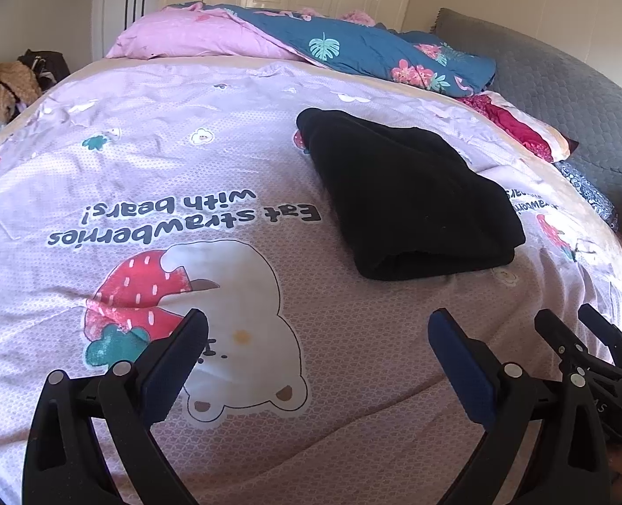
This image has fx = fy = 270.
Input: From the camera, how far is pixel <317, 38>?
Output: Roughly 758 millimeters
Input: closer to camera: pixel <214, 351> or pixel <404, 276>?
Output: Pixel <214, 351>
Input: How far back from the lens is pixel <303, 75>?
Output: Roughly 557 millimeters
